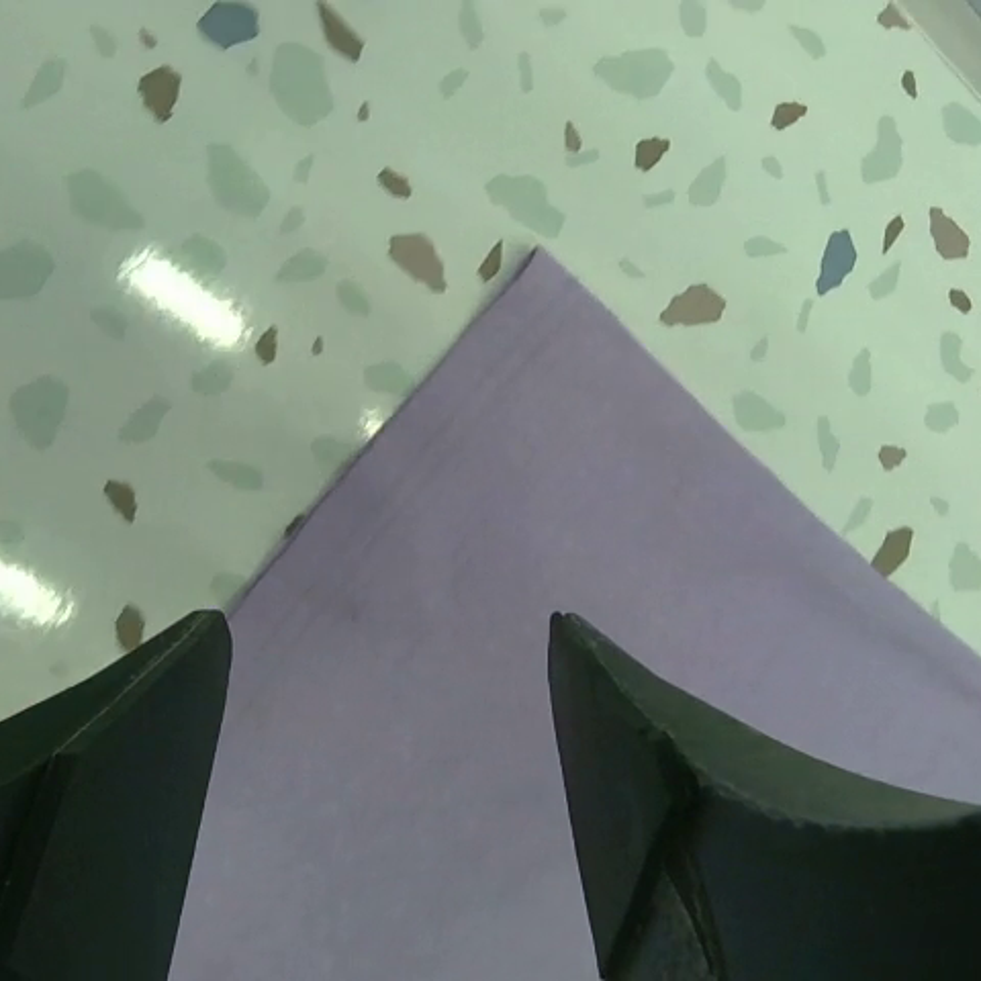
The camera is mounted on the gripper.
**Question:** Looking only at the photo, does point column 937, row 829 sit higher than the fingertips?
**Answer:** no

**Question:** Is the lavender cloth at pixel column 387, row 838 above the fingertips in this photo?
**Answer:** no

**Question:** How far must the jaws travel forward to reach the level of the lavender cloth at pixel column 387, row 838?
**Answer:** 0.008 meters

